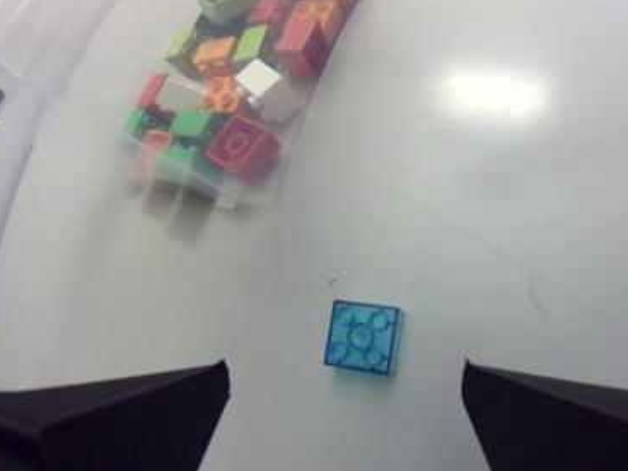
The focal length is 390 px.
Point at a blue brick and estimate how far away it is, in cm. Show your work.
Location: (364, 337)
Opposite edges: (327, 332), (398, 342)
Size in the image = √((398 - 327)² + (342 - 332)²) = 72 px
Actual size ≈ 3.3 cm
Distance = focal length · actual size / size in the image = 390 · 3.3 / 72 = 17.9 cm
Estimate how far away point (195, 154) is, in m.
0.165
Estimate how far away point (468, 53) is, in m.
0.213
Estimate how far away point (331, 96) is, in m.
0.234
